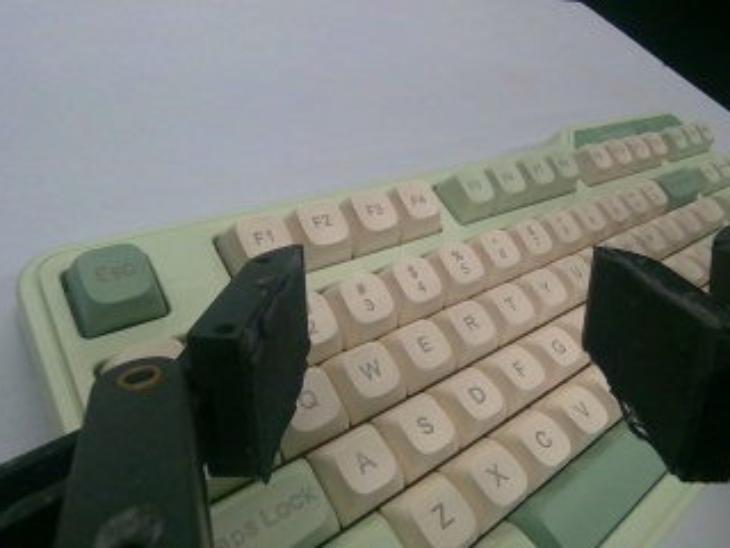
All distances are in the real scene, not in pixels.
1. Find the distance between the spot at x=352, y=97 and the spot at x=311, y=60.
Approximately 3.6 centimeters
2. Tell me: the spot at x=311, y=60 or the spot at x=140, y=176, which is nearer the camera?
The spot at x=140, y=176
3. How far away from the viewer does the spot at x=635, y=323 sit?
Approximately 8.1 centimeters
